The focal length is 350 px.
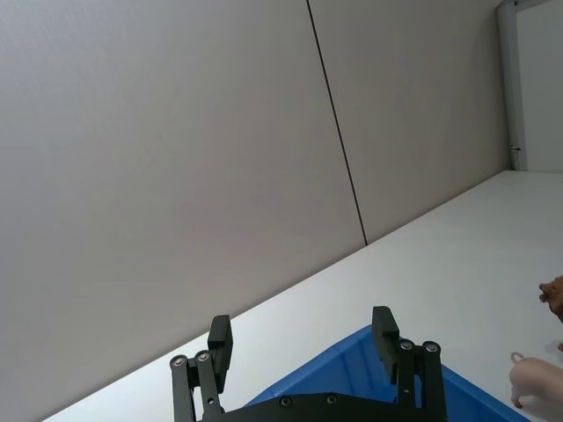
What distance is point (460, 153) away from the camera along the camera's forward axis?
75.4 cm

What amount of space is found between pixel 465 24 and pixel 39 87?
2.482ft

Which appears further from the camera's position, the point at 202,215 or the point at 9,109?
the point at 202,215

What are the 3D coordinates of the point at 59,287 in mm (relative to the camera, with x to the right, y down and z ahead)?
(-285, 104, 437)

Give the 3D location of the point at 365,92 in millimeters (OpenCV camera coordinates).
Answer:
(146, -200, 612)

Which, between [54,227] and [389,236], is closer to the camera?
[54,227]

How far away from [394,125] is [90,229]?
1.763 feet

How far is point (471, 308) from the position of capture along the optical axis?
0.428 meters

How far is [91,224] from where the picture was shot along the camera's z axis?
445mm

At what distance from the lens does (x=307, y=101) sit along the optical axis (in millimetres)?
563

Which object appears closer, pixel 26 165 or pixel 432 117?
pixel 26 165

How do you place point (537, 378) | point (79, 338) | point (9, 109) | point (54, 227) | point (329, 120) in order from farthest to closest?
point (329, 120) → point (79, 338) → point (54, 227) → point (9, 109) → point (537, 378)

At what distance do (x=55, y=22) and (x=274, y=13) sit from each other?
286 mm

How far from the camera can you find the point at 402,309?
18.22 inches

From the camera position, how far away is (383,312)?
166mm

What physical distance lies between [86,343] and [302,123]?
44.6 centimetres

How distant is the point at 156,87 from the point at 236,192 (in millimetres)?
183

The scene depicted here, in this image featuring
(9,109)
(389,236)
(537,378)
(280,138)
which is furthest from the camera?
(389,236)

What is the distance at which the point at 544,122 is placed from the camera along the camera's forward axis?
727 mm

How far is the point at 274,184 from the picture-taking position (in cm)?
55.9

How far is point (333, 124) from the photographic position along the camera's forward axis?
592mm

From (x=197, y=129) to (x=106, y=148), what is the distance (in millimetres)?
120

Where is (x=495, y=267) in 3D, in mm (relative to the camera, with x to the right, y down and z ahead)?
(303, 88, 490)
